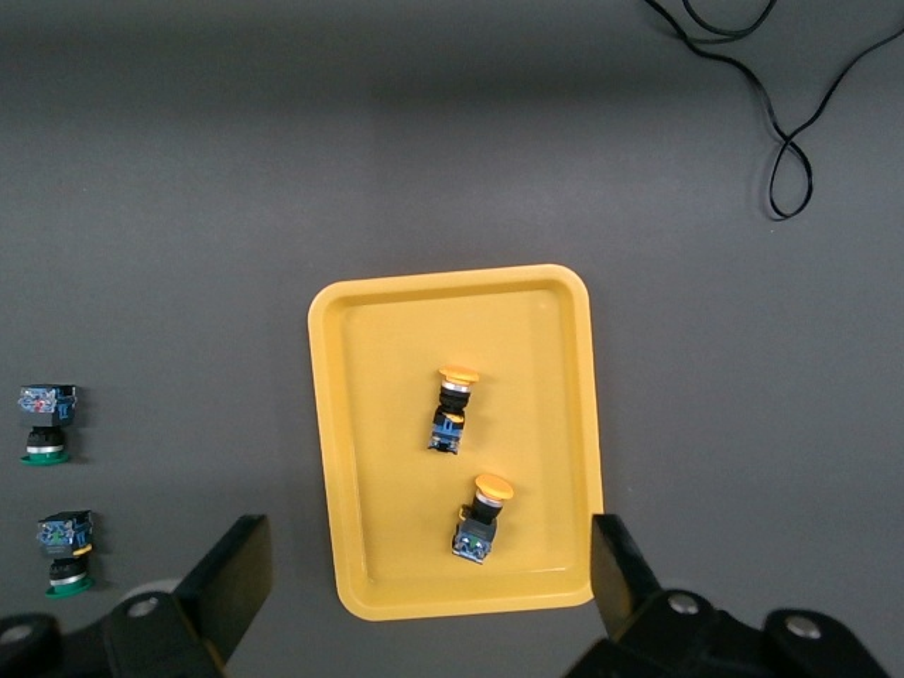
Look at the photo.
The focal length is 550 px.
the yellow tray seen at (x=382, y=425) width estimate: 268 millimetres
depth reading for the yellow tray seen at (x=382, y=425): 552 millimetres
